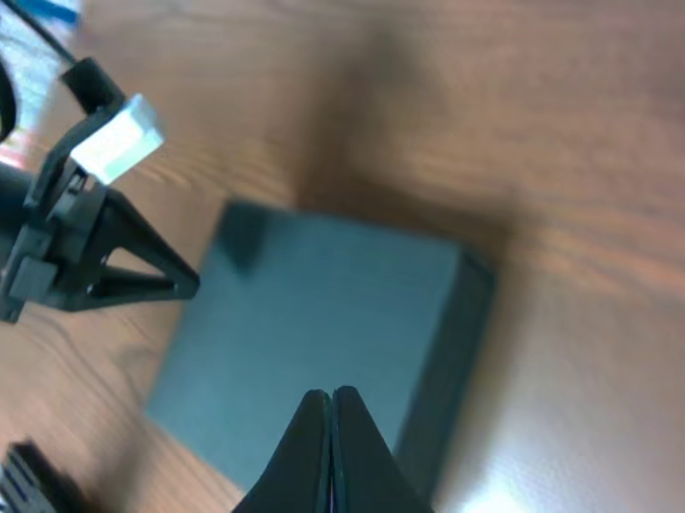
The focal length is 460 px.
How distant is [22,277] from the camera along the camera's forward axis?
0.220 m

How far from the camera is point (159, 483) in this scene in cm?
45.8

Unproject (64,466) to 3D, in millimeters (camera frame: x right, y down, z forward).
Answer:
(-338, 256, 547)

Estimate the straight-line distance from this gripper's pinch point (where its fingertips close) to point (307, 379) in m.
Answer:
0.202

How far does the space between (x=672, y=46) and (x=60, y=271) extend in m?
0.399

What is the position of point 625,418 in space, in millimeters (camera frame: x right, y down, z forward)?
(164, 94, 273)

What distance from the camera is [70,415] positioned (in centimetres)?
56.5

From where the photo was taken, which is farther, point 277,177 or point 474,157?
point 277,177

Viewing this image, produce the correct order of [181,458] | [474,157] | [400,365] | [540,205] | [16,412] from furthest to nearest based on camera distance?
[16,412] > [181,458] > [474,157] > [540,205] > [400,365]

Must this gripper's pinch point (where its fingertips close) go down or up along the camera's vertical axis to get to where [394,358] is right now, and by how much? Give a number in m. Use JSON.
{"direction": "down", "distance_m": 0.023}

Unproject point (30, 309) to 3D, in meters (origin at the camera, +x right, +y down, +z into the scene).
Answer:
(-0.473, 0.081, 0.679)

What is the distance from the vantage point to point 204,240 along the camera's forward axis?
50.0 centimetres

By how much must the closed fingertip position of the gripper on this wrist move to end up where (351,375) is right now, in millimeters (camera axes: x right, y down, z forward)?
(9, 36, 181)

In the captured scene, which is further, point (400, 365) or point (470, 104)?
point (470, 104)

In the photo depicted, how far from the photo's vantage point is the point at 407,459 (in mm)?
261

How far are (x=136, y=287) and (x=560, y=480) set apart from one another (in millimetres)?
286

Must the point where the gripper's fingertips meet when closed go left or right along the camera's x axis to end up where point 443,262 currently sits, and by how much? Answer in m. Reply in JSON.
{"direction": "right", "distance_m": 0.060}

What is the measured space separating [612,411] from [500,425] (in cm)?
6.6

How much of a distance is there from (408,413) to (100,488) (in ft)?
1.419

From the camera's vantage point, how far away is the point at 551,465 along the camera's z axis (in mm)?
287

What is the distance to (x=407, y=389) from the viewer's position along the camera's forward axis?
25.6 centimetres

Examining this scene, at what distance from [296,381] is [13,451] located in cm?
52.2

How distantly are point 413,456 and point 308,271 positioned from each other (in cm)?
13.0

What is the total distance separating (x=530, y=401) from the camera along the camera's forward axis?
0.985 feet

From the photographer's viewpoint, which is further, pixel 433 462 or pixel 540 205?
pixel 540 205

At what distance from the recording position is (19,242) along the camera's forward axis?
0.218 metres

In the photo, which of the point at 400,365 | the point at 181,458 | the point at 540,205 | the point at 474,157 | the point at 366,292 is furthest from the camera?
the point at 181,458
